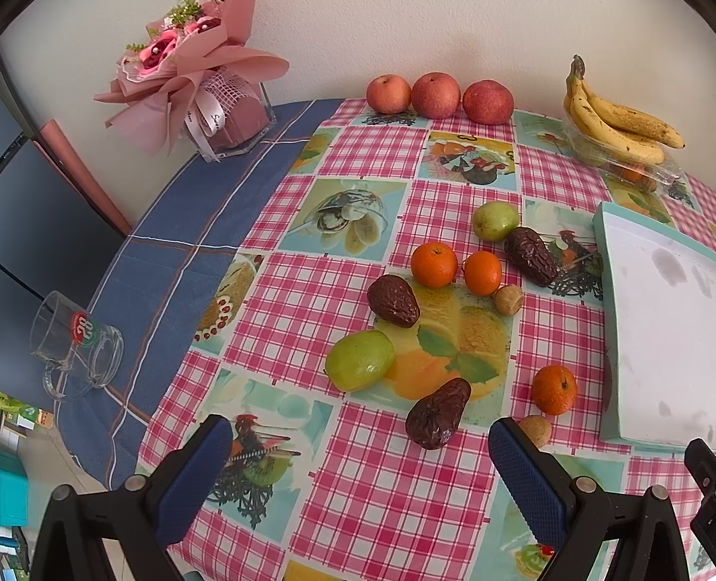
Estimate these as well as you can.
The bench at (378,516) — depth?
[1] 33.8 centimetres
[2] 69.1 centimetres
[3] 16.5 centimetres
[3] 16.5 centimetres
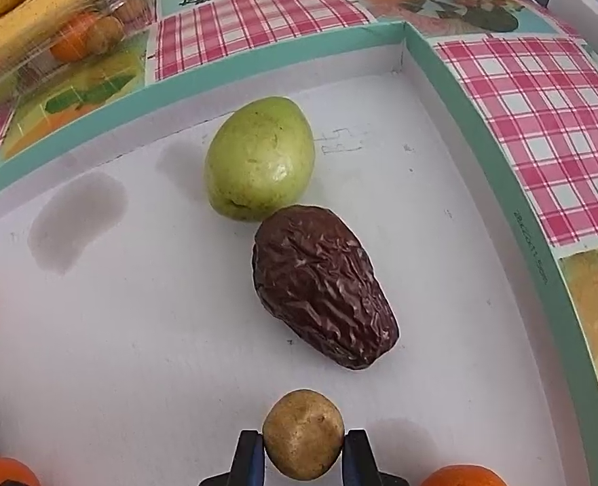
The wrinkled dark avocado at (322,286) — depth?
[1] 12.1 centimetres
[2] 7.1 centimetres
[1] 12.1 centimetres
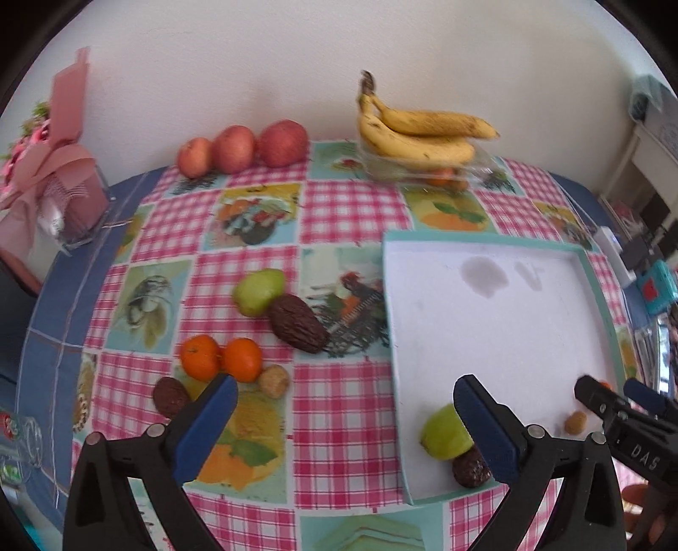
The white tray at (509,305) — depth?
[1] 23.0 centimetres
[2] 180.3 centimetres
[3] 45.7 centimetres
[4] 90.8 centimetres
[1] 23.0 centimetres
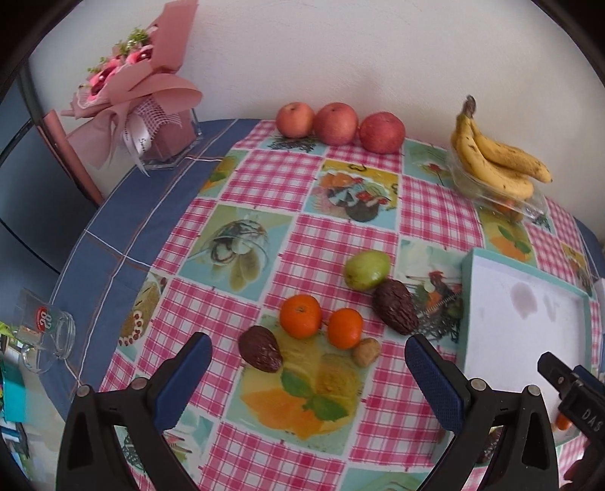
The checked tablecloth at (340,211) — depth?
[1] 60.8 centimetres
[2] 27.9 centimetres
[2] 27.9 centimetres
